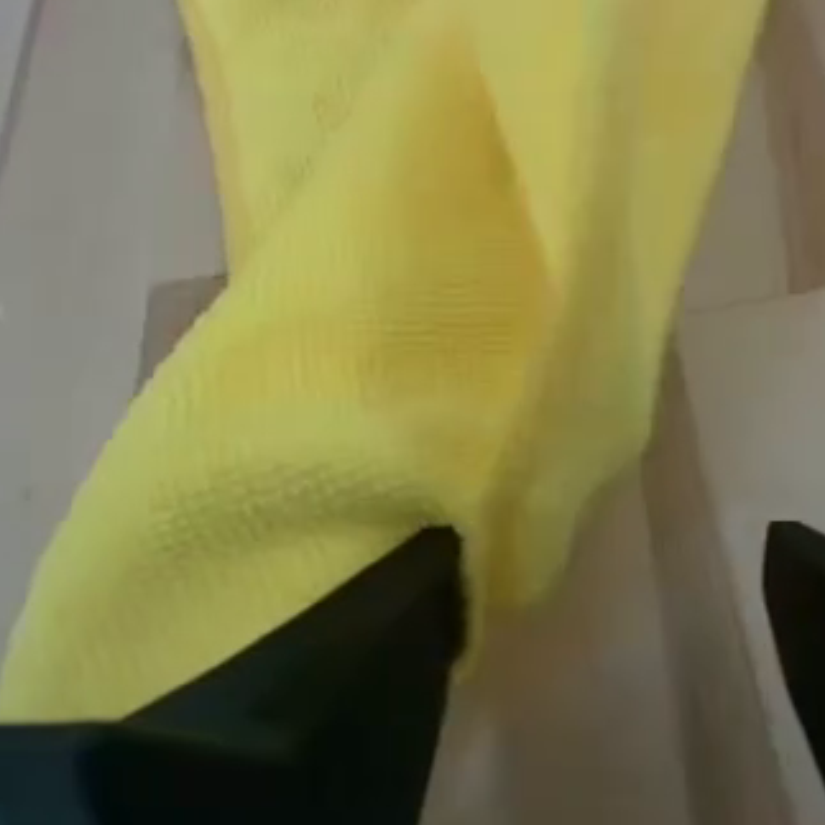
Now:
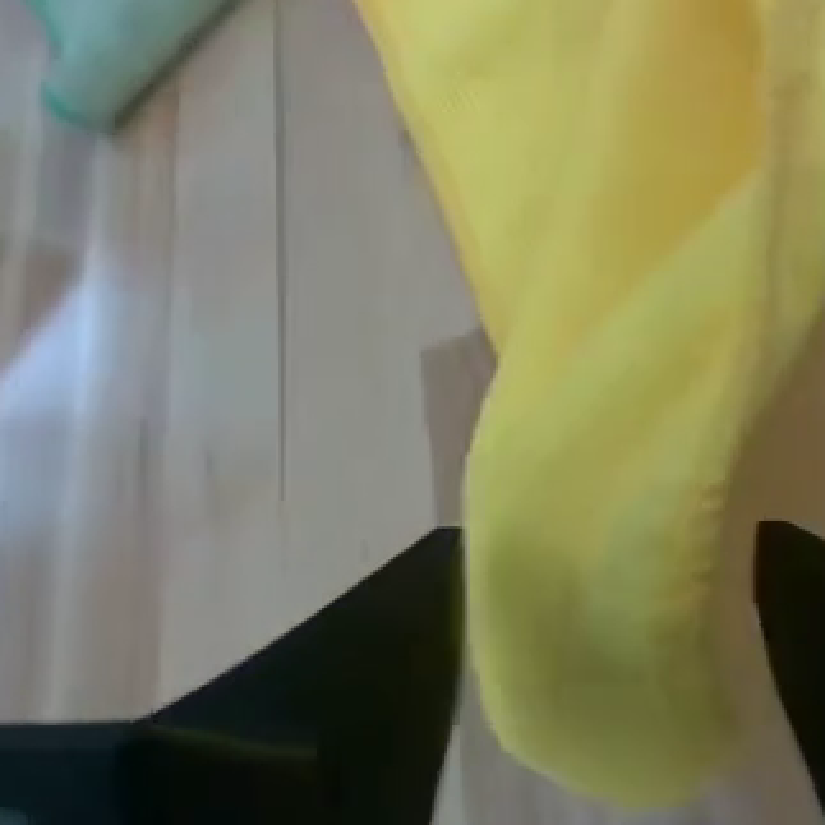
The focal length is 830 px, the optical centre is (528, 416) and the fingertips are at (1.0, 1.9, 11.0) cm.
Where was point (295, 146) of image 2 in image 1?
[49, 26]
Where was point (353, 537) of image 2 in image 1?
[14, 475]
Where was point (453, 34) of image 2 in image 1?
out of view
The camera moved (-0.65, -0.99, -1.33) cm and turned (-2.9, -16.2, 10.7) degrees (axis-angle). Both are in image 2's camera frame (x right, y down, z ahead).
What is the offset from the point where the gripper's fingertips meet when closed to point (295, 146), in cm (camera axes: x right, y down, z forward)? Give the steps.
In image 1: (49, 26)
Lens distortion: small
With the camera's turn undone = (49, 26) rotated by (2.9, 16.2, -10.7) degrees = (258, 91)
Disparity in y = 91 − 146 = -55 px
Pixels from centre = 91 − 416 = -325 px
Depth = (focal length × move down − pixels from centre × move ahead) ÷ disparity = (830 × (-0.99) − (-325) × (-1.33)) ÷ (-55) = (-821.7 − 432.25) ÷ (-55) = -1253.95 ÷ (-55) = 22.8 cm
Right of the camera = (x − centre x) × depth ÷ focal length = (295 − 528) × 22.8 ÷ 830 = -6.4 cm
Down from the camera = (y − centre y) × depth ÷ focal length = (146 − 416) × 22.8 ÷ 830 = -7.4 cm
Offset = (right, down, depth) − fingertips = (-6.4, -7.4, 22.8) − (1.0, 1.9, 11.0) = (-7.4, -9.3, 11.8) cm
If I closed now, would that point be between the fingertips? no
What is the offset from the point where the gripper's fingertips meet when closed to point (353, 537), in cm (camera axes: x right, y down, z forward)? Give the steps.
In image 1: (14, 475)
Lens distortion: too large to triangulate
Depth by eye ≈ 18.1 cm
Right of the camera = (x − centre x) × depth ÷ focal length = (353 − 528) × 18.1 ÷ 830 = -3.8 cm
Down from the camera = (y − centre y) × depth ÷ focal length = (537 − 416) × 18.1 ÷ 830 = 2.6 cm
Offset = (right, down, depth) − fingertips = (-3.8, 2.6, 18.1) − (1.0, 1.9, 11.0) = (-4.8, 0.7, 7.1) cm
If I closed now, would that point be between the fingertips? no
